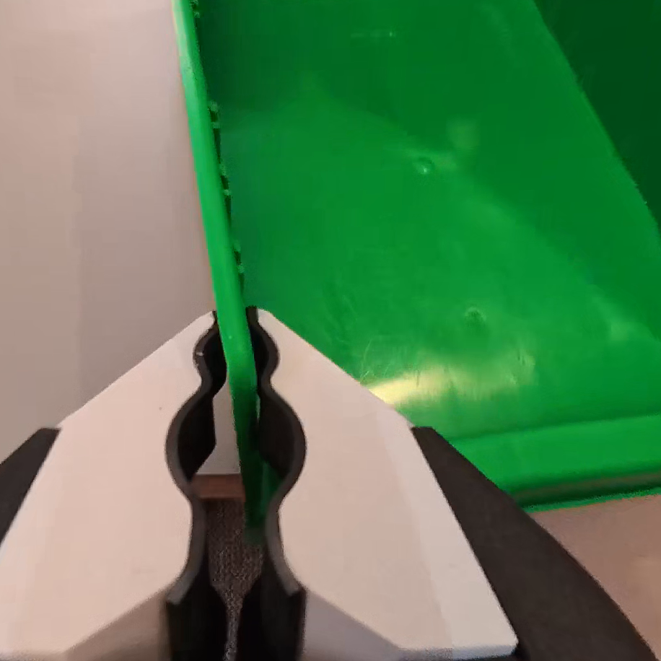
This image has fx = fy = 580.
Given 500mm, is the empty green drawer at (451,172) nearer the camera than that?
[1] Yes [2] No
[1]
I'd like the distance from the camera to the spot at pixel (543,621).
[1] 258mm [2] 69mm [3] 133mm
[2]
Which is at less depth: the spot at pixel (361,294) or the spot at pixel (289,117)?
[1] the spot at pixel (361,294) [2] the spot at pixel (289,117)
[1]
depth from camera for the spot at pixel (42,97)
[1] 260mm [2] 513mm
[1]
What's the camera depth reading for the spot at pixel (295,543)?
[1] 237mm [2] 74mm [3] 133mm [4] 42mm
[2]
